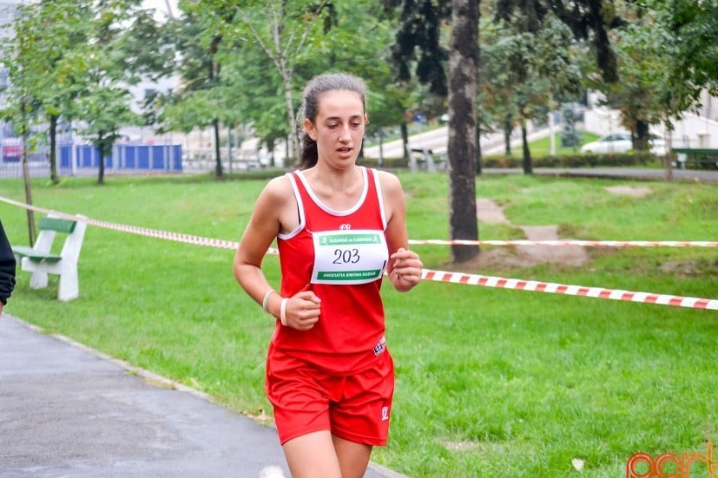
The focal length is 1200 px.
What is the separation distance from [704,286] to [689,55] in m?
3.20

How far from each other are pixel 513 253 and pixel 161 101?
32259 mm

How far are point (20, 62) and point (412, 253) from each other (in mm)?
16193

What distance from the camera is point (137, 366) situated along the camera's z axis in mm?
10510

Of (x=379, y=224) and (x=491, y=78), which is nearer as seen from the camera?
(x=379, y=224)

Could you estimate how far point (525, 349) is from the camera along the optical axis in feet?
34.9

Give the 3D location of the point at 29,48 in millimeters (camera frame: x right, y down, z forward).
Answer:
(-5248, -3038, 19003)

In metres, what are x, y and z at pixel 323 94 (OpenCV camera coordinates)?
(-0.13, -0.54, 4.49)

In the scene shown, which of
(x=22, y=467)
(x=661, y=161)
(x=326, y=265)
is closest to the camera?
(x=326, y=265)

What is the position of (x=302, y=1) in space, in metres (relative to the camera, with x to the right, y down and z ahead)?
(-0.85, -3.57, 17.93)

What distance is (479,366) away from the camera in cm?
965

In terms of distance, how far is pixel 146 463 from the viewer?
6969 millimetres

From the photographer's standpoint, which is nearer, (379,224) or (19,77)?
(379,224)

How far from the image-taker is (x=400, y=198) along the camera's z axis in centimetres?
461

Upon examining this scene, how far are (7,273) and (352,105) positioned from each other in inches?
62.7

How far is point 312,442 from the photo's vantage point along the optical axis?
13.9 ft

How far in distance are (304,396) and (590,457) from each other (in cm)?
292

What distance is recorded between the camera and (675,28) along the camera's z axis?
14.7 meters

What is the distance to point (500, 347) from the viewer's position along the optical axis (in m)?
10.8

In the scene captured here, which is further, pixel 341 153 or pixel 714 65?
pixel 714 65

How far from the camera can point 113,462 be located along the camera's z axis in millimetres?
6996

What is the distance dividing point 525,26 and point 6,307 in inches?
374

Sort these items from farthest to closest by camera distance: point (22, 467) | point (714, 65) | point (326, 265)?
1. point (714, 65)
2. point (22, 467)
3. point (326, 265)
